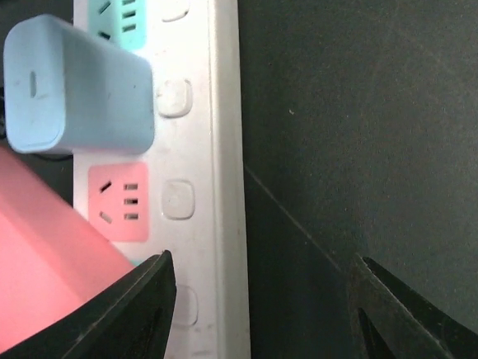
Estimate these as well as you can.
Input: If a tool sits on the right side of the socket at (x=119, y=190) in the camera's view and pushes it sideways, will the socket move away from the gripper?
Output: yes
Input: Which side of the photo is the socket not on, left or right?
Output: right
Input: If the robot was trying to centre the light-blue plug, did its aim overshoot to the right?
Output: yes
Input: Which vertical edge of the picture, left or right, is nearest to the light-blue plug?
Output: left
